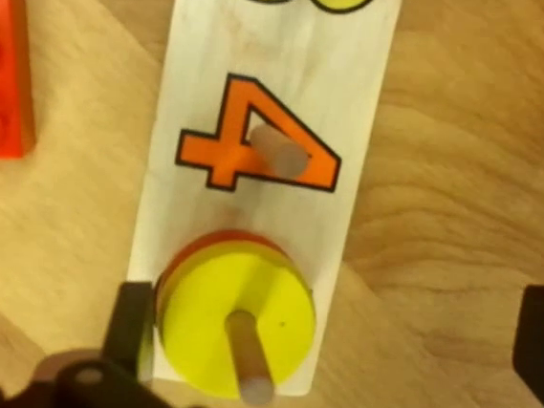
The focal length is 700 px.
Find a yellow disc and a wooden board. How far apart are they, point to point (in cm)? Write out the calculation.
Yellow disc: at (236, 276), depth ≈ 16.6 cm
Wooden board: at (278, 47), depth ≈ 17.6 cm
Difference in the image plane ≈ 5.8 cm
Depth difference = 17.6 - 16.6 = 1.0 cm
Distance = √(difference in the image plane² + depth difference²) = √(5.8² + 1.0²) = 5.9 cm
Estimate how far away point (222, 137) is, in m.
0.180
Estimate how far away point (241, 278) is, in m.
0.166
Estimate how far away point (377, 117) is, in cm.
18.5
